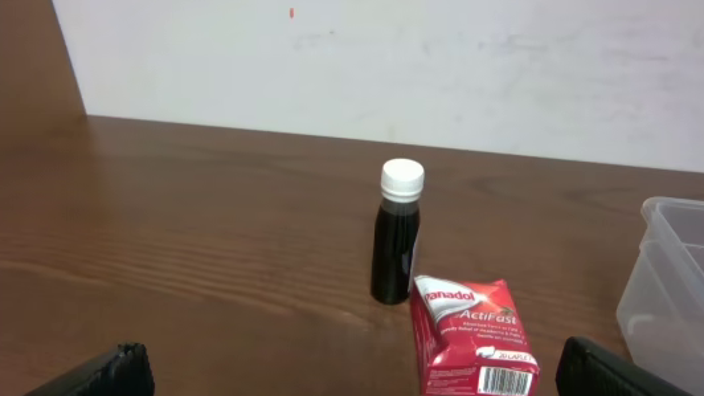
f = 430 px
### From where this photo was taken, how far away is the spot at (477, 219) (mm)? No need to be exact.
458

### Is the spot at (200, 152) nearer the camera than the red Panadol box seen at (471, 339), or is it the reverse?
red Panadol box seen at (471, 339)

### Find out if the spot at (103, 54) is farther than 1000 millimetres from the camera
True or false?
False

### Along the viewing direction, how far away is the white cap seen at (402, 179) (mm)? No need to be exact.
298

### The spot at (121, 54) to the white cap seen at (402, 179), how far (mm)? No need to be exact.
541

### Guess how far the spot at (121, 54) is from the lens. [mm] No need to be exact.
632

